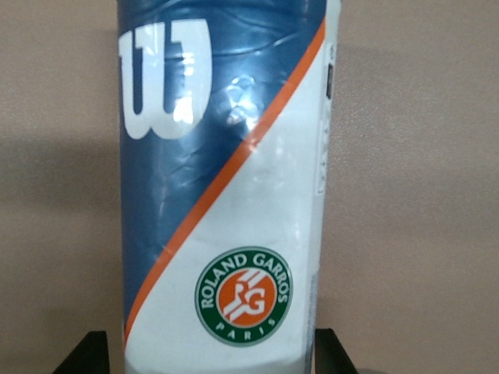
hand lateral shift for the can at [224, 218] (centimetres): right by 0.7
